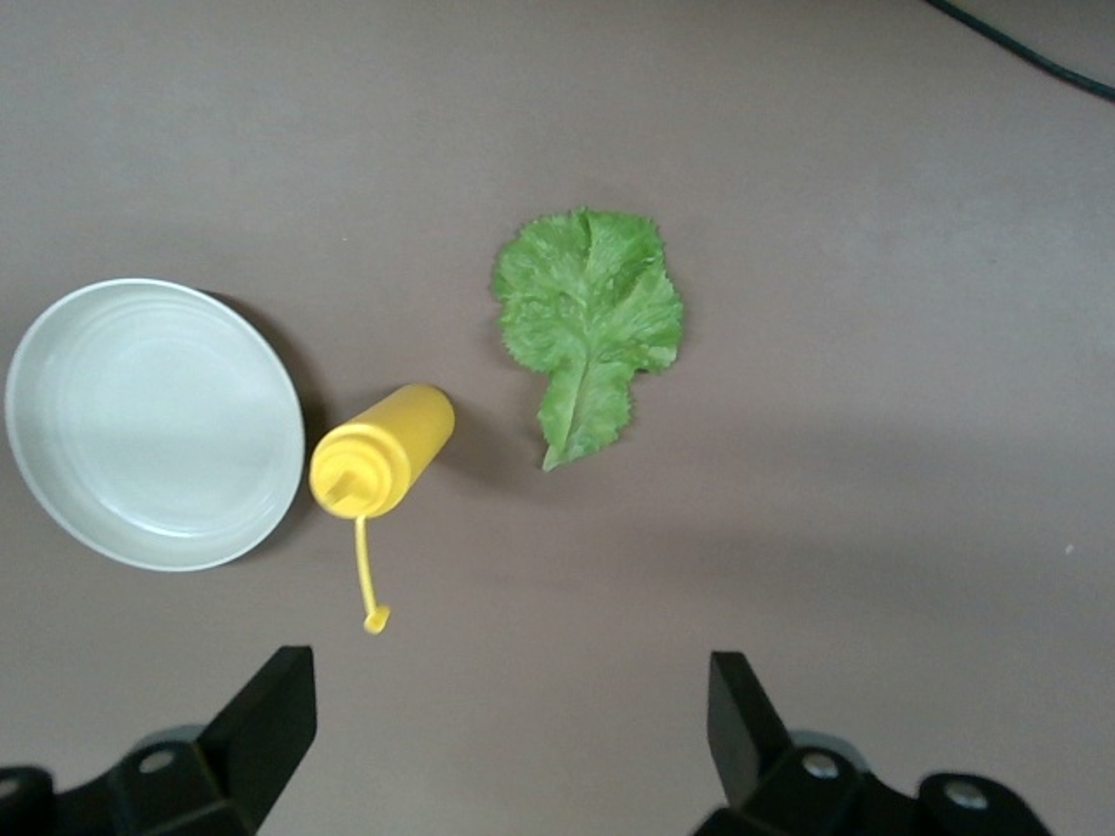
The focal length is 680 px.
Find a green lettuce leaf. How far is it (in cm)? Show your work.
Location: (589, 323)
Opposite edges: (558, 215), (625, 426)
Span in the image = √((625 - 558)² + (426 - 215)²) = 221 px
Actual span ≈ 14.0 cm
Distance = focal length × actual span / span in the image = 680 × 14.0 / 221 = 43.1 cm
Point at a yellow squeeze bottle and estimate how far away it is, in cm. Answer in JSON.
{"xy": [384, 450], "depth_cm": 31.6}
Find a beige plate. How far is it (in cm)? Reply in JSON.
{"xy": [154, 424], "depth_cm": 45.6}
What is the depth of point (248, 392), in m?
0.45
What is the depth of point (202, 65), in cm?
41.3
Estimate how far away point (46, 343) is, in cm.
43.3
